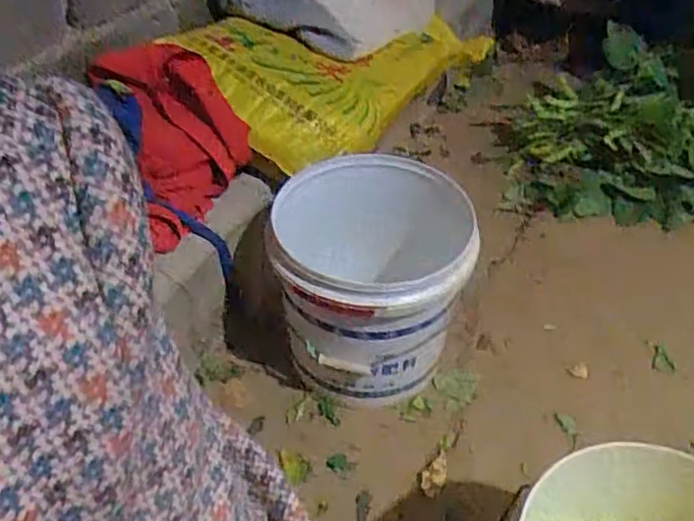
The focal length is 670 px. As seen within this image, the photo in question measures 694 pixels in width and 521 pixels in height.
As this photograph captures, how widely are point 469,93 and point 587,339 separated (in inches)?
25.33

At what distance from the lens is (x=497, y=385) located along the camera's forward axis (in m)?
0.937

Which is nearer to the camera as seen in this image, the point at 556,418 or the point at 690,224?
the point at 556,418

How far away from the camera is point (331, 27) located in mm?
977

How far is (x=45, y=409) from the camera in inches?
6.74

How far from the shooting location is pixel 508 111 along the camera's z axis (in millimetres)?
1332

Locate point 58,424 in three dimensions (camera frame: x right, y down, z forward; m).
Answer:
(-0.075, 0.043, 0.174)

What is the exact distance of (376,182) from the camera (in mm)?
925

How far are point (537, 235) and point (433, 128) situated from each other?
0.330m

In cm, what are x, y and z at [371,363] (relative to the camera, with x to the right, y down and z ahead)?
(3.0, 12.6, 82.0)

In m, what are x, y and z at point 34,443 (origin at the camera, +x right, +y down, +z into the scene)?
(-0.080, 0.047, 0.170)

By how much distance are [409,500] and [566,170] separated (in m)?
0.721

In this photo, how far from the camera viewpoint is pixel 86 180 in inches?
7.30

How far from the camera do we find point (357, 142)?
2.961 feet

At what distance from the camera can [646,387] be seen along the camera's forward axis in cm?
92.9

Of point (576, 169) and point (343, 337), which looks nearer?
point (343, 337)

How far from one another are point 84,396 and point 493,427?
786 mm

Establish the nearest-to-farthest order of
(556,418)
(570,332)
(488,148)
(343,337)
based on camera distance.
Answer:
(343,337) → (556,418) → (570,332) → (488,148)

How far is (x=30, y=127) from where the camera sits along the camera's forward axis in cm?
18.7

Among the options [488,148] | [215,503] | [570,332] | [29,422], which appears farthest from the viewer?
[488,148]

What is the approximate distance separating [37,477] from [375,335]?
62.2cm

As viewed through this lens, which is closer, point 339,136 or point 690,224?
point 339,136

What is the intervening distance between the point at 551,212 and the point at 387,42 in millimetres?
419
